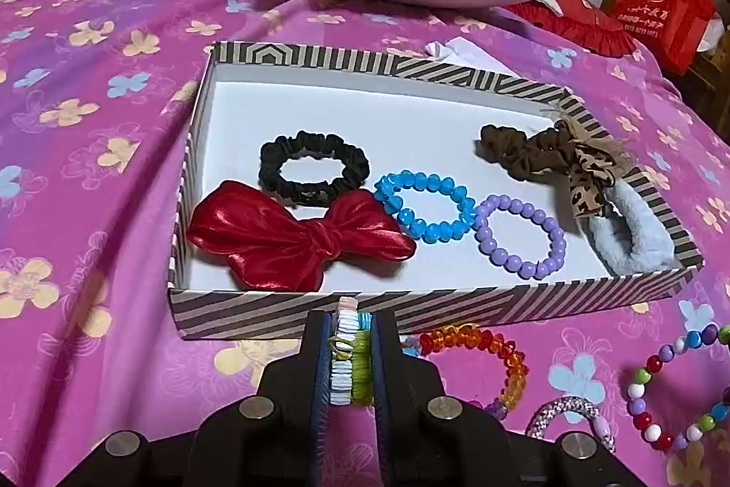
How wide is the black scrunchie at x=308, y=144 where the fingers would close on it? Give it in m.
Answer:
0.065 m.
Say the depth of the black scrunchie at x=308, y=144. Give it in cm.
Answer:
27.5 cm.
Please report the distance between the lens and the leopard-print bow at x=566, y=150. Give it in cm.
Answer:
30.5 cm.
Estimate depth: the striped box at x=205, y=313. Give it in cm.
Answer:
16.4 cm.
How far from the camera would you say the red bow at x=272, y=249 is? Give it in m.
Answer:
0.196 m.
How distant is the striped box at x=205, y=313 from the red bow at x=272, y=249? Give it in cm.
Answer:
4.6 cm.
